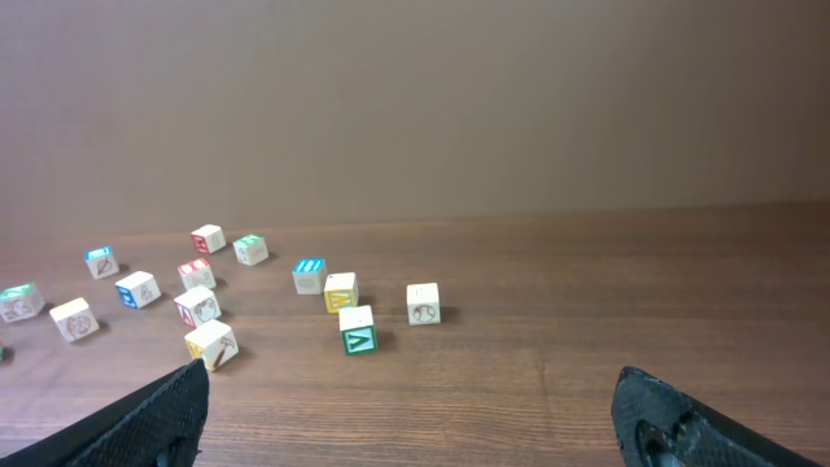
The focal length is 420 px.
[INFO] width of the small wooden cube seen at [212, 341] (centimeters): 4.1
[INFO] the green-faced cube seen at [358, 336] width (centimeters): 2.8
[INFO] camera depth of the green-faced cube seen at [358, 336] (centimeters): 37.2
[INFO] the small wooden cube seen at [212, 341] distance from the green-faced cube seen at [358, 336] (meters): 0.128
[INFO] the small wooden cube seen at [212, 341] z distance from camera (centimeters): 36.7
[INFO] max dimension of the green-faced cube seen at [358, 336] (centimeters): 4.0
